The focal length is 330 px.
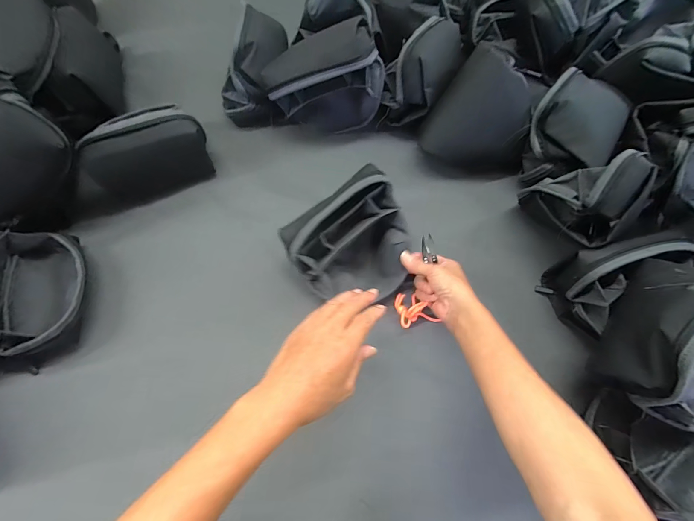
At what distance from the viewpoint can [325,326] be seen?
11.20 inches

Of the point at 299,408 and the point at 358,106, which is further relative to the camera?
the point at 358,106

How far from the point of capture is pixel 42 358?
44.3 cm

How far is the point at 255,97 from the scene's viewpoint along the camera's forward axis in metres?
0.551

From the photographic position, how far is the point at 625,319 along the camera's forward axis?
35.6 centimetres

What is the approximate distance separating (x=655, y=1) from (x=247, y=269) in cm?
92.7

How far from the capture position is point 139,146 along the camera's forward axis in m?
0.461

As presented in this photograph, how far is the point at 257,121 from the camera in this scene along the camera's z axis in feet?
1.946

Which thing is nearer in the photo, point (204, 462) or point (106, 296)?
point (204, 462)

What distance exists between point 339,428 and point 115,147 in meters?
0.485

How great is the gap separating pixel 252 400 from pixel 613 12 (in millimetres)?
688

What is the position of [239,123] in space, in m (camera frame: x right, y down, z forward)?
(-0.198, -0.251, 0.598)

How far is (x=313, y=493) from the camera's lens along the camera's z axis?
39.9 centimetres

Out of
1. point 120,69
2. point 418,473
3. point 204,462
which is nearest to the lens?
point 204,462

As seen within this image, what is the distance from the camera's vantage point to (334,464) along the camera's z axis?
1.356 ft

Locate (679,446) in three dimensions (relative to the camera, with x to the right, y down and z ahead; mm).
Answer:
(395, 221, 387)

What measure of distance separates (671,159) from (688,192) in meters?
0.082

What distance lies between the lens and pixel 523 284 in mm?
497

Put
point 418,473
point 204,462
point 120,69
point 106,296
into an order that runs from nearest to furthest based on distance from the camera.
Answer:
point 204,462 → point 418,473 → point 106,296 → point 120,69

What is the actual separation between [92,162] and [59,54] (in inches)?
7.56

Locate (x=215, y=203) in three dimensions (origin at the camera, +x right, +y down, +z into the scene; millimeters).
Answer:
(-212, -91, 525)

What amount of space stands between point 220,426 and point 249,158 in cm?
53.3

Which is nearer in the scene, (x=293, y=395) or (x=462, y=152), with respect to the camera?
(x=293, y=395)
